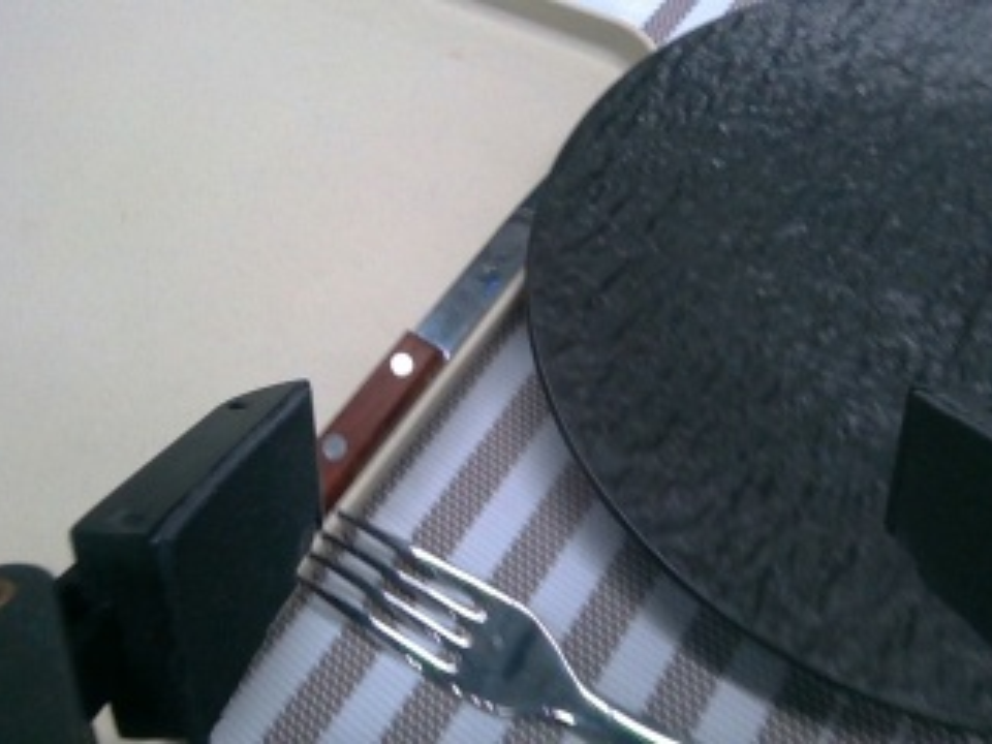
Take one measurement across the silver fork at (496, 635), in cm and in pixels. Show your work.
Real size: about 2.3 cm
Edge pixels: (463, 694), (515, 603)
Size in pixels = sqrt((515 - 463)^2 + (694 - 603)^2) = 105 px
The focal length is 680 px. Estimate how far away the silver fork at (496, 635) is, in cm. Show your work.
Depth = focal length * real size / size in pixels = 680 * 2.3 / 105 = 14.9 cm
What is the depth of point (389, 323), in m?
0.197
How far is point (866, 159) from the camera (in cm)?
19.5
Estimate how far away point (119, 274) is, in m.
0.213
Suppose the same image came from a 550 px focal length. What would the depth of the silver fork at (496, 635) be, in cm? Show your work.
Depth = focal length * real size / size in pixels = 550 * 2.3 / 105 = 12.0 cm
